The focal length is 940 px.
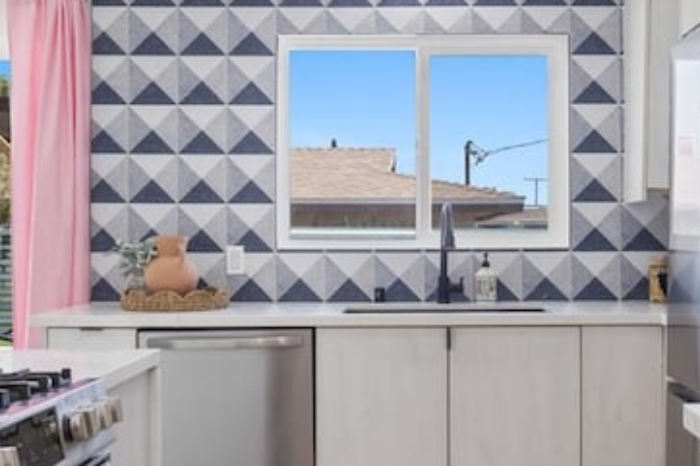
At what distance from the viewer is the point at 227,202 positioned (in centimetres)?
398

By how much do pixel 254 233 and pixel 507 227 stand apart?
1.07m

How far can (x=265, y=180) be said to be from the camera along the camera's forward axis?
13.0 ft

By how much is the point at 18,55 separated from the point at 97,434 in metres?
2.62

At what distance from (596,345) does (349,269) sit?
3.69ft

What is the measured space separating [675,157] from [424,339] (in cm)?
111

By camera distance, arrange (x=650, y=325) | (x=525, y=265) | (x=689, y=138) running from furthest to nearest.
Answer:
(x=525, y=265) → (x=650, y=325) → (x=689, y=138)

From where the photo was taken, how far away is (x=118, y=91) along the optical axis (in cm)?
401

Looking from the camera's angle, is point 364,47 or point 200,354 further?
point 364,47

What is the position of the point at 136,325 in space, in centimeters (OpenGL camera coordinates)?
(-74, -33, -336)

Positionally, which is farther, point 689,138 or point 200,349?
point 200,349

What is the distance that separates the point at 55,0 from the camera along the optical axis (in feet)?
13.0

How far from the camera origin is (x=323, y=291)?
3925 mm

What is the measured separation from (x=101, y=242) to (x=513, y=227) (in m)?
1.73

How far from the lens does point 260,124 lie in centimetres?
397

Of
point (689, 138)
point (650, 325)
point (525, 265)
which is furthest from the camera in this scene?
point (525, 265)

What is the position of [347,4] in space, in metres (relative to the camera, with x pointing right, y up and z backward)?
(-0.01, 0.95, -3.91)

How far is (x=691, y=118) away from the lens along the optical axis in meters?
2.57

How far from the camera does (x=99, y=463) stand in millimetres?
1864

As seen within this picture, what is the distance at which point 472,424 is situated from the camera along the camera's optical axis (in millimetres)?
3293

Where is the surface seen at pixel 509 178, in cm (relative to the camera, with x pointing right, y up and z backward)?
(68, 23, -397)

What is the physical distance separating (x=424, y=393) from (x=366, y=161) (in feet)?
3.76
